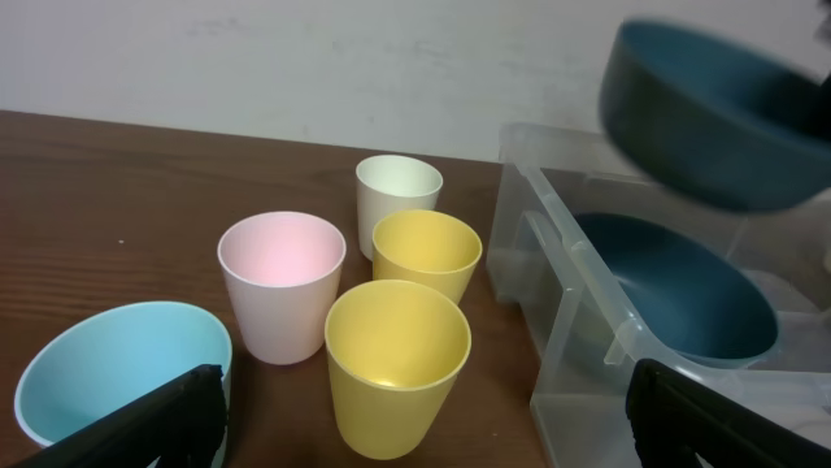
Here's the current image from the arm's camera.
With y measured upward from the image's bottom edge, which of the blue cup at pixel (x=136, y=345) or the white cup at pixel (x=399, y=181) comes first when sorting by y descending?
A. the blue cup
B. the white cup
B
To tap the pink cup at pixel (x=281, y=251) on the edge nearest to the gripper, which edge should the gripper aim for, right or left as seen by the camera?
A. right
B. left
A
Seen from the reverse side of a transparent slide of this photo, which side of the blue cup at pixel (x=136, y=345) is the white cup at pixel (x=399, y=181) on: left or right?
A. right
B. left
B
Ranked by vertical place in the image, with rank 1 nearest the top edge, which of the blue cup at pixel (x=136, y=345) or the white cup at pixel (x=399, y=181) has the higher-numbered rank?
A. the white cup
B. the blue cup
B
If we keep only the pixel columns to the right of the pink cup at pixel (x=281, y=251)'s center, is the blue cup at pixel (x=136, y=345)'s center kept?
A. no
B. yes
A
